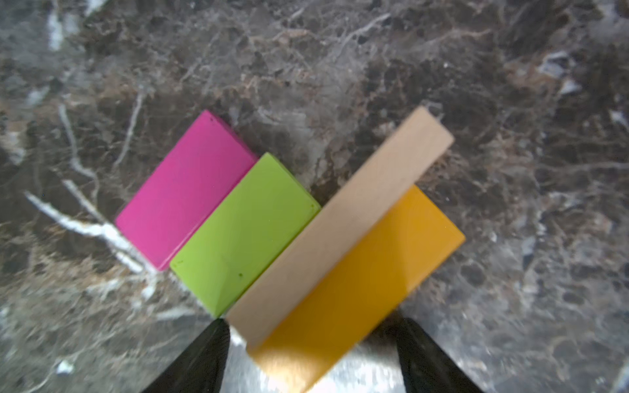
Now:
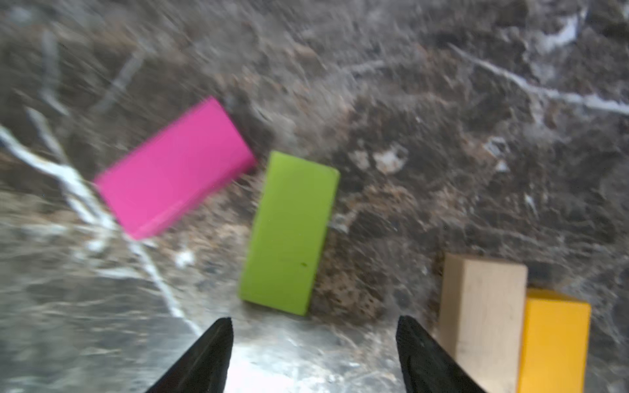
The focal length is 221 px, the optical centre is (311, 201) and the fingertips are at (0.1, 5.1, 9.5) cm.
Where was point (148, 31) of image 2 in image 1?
[142, 72]
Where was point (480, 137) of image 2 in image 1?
[532, 60]
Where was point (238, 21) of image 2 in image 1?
[223, 28]
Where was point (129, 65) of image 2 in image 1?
[136, 111]
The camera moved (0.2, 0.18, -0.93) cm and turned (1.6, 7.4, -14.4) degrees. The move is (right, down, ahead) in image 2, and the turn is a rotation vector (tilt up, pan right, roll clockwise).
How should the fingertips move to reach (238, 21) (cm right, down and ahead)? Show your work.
Same point in image 1: (223, 28)
Lens distortion: small
With the camera's turn undone = (223, 28) rotated by (-1.6, -7.4, 14.4) degrees = (238, 9)
Shift in y = 9 - 21 = -12 px
Pixels from centre = 9 - 201 = -192 px
Depth = (focal length · move down - pixels from centre · move ahead) / shift = (221 · 0.18 - (-192) · (-0.93)) / (-12) = (39.78 - 178.56) / (-12) = -138.78 / (-12) = 11.6 cm
Right of the camera ≈ -3.8 cm
Down from the camera ≈ -8.9 cm
Offset = (right, down, depth) - fingertips = (-3.8, -8.9, 11.6) - (0.1, 5.1, 9.5) = (-3.9, -14.0, 2.1) cm
Between the fingers? no
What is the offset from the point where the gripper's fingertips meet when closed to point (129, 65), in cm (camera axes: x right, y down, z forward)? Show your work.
Same point in image 1: (136, 111)
Lens distortion: small, but non-square pixels can throw off triangulation
Depth by eye ≈ 10.6 cm
Right of the camera ≈ -8.7 cm
Down from the camera ≈ -6.1 cm
Offset = (right, down, depth) - fingertips = (-8.7, -6.1, 10.6) - (0.1, 5.1, 9.5) = (-8.8, -11.2, 1.1) cm
Between the fingers? no
